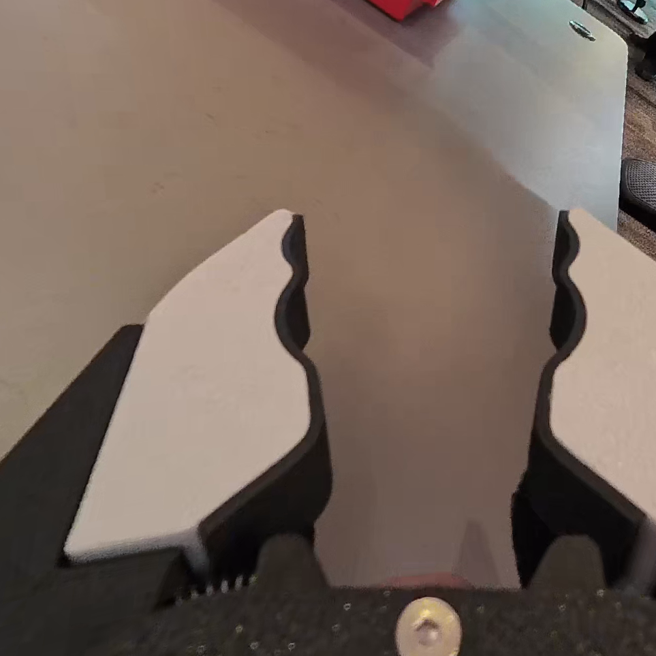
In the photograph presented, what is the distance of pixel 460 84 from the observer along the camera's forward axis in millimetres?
367

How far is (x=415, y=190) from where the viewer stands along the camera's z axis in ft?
0.939

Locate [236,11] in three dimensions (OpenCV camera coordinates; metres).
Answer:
(-0.052, -0.189, 0.316)

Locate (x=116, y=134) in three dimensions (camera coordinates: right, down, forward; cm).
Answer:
(-8.4, -8.3, 23.9)

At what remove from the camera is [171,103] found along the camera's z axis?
0.850 ft

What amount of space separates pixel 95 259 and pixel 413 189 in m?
0.155

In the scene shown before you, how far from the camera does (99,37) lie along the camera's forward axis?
0.871ft

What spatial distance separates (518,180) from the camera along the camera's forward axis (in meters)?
0.327

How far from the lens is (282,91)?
0.955ft

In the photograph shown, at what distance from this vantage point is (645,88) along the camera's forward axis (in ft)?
7.969

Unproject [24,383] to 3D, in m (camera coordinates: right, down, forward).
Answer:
(-0.083, 0.012, 0.181)

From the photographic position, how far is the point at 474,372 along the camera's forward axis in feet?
0.774

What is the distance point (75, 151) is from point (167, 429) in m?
0.186

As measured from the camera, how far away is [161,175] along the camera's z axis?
0.236 m
